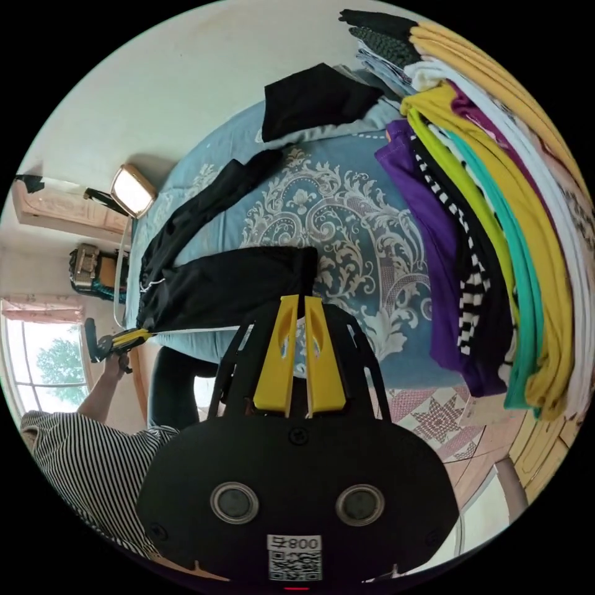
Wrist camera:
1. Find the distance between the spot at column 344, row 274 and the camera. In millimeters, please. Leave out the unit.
246
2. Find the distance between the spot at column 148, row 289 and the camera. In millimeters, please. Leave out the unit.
549
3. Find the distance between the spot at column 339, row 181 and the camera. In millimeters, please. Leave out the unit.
254
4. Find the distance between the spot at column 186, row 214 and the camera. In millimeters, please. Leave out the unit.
448
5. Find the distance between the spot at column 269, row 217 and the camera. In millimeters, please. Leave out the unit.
314
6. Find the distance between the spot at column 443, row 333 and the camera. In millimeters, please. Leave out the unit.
155
